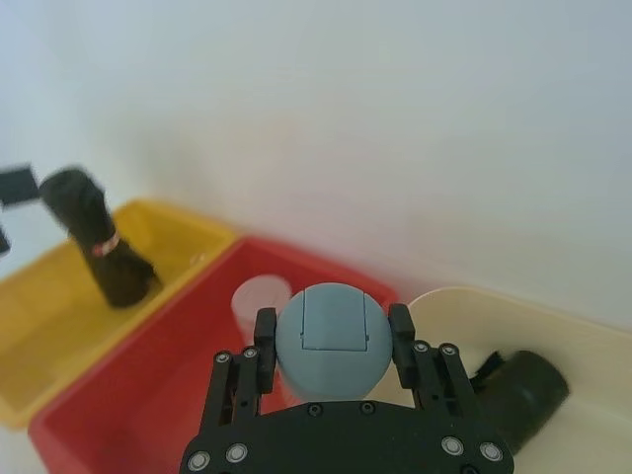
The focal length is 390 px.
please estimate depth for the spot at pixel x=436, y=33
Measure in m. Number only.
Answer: 0.229
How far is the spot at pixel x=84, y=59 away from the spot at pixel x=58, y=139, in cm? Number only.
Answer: 17.6
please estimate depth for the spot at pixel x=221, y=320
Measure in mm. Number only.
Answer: 404
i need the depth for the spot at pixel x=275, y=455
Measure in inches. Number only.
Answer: 3.9
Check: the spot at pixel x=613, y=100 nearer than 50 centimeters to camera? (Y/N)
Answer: Y
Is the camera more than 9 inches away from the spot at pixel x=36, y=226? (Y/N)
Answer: Y
